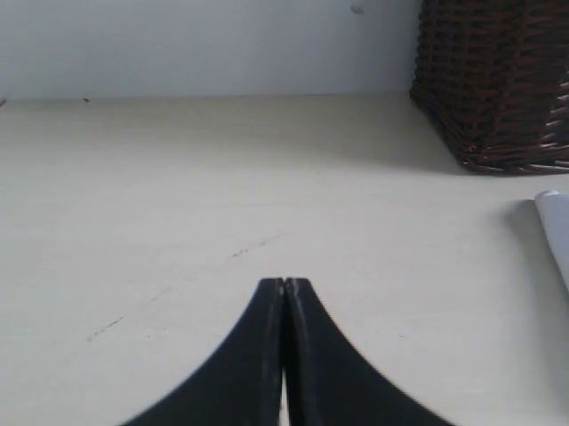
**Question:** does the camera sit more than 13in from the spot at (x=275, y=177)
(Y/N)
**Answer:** Y.

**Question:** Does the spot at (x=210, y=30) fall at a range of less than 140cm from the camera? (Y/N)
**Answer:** Y.

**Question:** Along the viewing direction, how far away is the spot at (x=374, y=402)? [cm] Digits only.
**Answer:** 6.4

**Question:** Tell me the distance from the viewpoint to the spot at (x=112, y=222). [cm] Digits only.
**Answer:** 41.4

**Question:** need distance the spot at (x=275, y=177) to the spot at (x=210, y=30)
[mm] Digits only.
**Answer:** 264

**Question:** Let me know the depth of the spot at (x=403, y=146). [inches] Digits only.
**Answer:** 21.0

